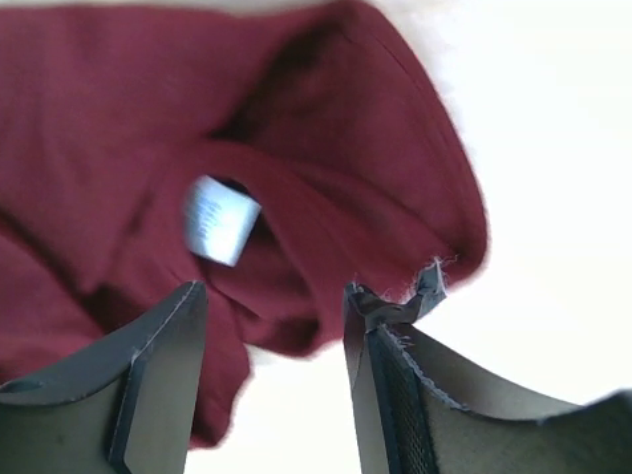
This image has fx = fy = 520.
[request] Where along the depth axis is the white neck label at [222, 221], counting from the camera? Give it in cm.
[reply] About 17.7 centimetres.
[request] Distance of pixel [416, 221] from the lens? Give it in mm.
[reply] About 195 millimetres.
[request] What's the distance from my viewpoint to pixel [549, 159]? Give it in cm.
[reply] About 18.8 centimetres.
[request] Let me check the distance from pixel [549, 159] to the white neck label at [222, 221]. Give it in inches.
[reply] About 4.6 inches.
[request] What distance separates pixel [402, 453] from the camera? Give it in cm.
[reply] About 8.5 centimetres.
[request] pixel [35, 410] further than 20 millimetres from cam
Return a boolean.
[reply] True
